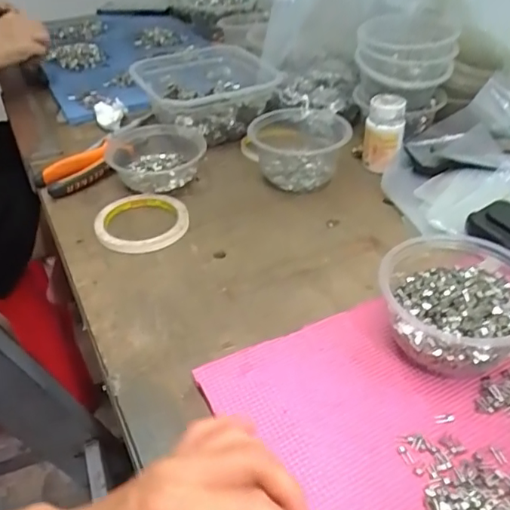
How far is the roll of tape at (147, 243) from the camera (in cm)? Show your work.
Edges: (94, 230), (189, 217)
True size ≈ 10.3 cm
Size in the image = √((189 - 94)² + (230 - 217)²) = 96 px
Focal length ≈ 540 px
Distance from the camera = focal length × true size / size in the image = 540 × 10.3 / 96 = 57.9 cm
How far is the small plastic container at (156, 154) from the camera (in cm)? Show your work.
Edges: (104, 156), (203, 156)
True size ≈ 12.1 cm
Size in the image = 203 - 104 = 99 px
Distance from the camera = focal length × true size / size in the image = 540 × 12.1 / 99 = 66.0 cm
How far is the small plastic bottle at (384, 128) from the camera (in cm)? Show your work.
Edges: (388, 94), (379, 173)
True size ≈ 9.5 cm
Size in the image = √((388 - 379)² + (173 - 94)²) = 80 px
Distance from the camera = focal length × true size / size in the image = 540 × 9.5 / 80 = 64.1 cm
